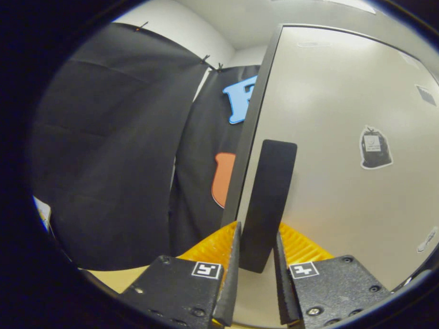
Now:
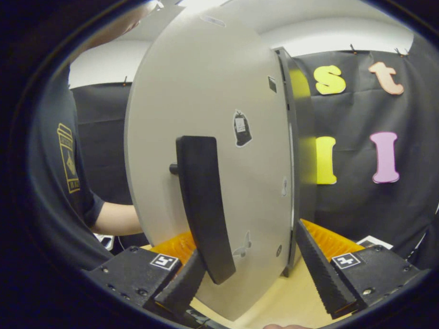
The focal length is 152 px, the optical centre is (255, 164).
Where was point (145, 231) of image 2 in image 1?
moved
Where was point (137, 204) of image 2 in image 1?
moved
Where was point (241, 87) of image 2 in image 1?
[361, 92]
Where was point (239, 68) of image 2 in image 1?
[358, 73]
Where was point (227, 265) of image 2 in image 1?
moved
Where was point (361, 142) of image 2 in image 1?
hidden
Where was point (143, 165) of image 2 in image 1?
moved
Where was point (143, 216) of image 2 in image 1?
moved
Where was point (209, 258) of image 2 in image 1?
on the gripper
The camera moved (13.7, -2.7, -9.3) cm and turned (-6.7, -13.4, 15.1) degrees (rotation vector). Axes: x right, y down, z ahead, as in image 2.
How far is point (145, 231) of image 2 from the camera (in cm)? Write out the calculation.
In image 1: it moved, so can't triangulate
Depth ≈ 8.0 cm
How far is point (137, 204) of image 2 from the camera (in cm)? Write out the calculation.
In image 1: it moved, so can't triangulate
Depth ≈ 7.7 cm
